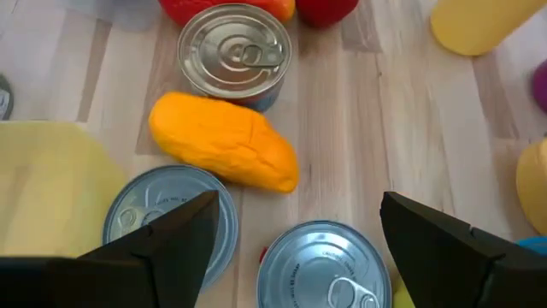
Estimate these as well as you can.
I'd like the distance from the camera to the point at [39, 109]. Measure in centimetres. about 23.1cm
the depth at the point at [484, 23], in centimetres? about 24.2cm
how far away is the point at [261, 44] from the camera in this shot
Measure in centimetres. about 22.0cm
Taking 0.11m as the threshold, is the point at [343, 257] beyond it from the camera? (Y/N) Y
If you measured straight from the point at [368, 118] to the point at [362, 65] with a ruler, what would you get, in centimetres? about 5.6cm
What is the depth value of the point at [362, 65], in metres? about 0.266m
